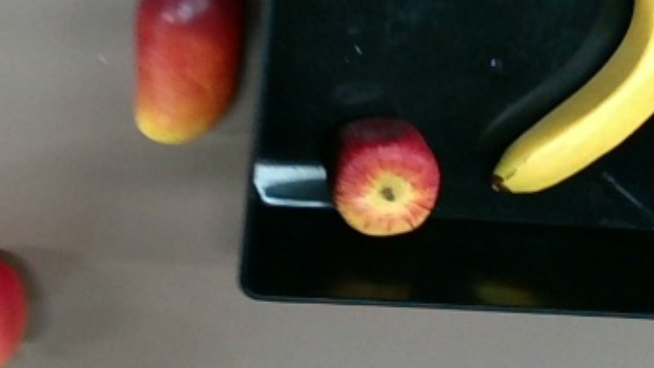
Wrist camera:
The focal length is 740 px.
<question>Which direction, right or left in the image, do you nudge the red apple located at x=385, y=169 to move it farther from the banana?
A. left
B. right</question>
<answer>A.</answer>
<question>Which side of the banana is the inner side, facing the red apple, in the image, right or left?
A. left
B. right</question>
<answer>A.</answer>
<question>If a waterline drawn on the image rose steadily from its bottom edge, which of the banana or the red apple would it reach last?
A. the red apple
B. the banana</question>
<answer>B.</answer>
